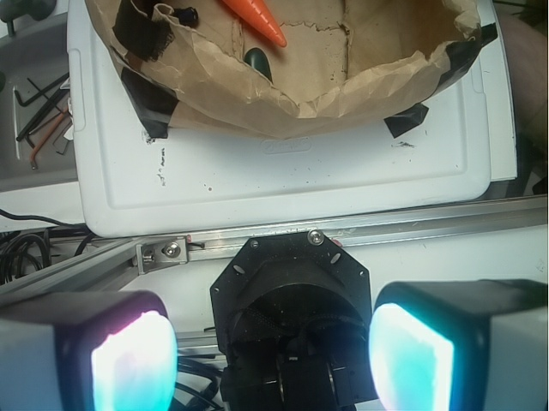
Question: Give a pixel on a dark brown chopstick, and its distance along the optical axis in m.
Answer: I can't tell, because I don't see any dark brown chopstick.

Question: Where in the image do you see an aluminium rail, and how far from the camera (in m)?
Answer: (342, 230), 0.295 meters

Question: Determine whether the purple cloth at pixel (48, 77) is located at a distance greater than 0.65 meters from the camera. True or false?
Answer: I don't see a purple cloth.

